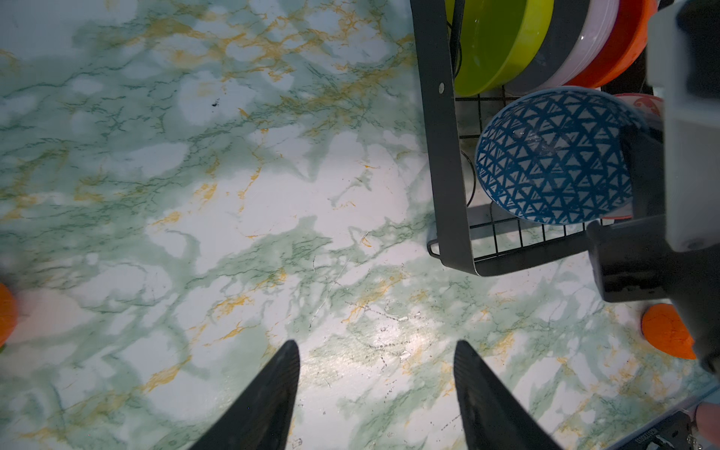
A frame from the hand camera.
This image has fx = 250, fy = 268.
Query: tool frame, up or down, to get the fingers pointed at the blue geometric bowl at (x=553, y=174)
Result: Up
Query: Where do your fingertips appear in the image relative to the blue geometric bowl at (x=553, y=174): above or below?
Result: Below
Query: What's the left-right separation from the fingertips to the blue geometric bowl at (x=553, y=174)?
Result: Right 5.8 inches
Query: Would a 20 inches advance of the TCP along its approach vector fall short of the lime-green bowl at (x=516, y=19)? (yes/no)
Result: No
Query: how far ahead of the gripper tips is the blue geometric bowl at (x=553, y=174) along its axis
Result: Around 5.2 inches
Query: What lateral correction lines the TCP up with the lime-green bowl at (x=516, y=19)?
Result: Right 4.4 inches
